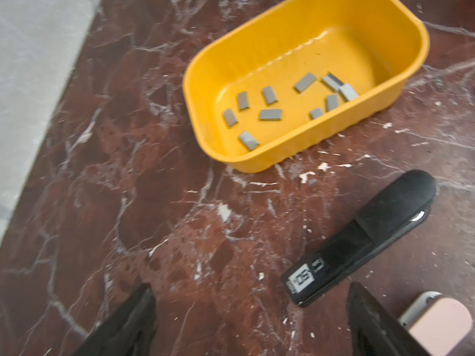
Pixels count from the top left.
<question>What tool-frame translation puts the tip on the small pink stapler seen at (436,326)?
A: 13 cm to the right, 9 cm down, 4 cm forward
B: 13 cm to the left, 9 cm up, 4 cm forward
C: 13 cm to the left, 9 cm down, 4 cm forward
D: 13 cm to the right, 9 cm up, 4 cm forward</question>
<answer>A: 13 cm to the right, 9 cm down, 4 cm forward</answer>
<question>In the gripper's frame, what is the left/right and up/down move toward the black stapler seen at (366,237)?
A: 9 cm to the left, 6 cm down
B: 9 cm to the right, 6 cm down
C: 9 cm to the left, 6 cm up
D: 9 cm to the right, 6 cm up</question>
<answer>B: 9 cm to the right, 6 cm down</answer>
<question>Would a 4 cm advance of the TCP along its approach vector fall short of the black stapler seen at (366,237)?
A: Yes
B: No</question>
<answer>A: Yes</answer>
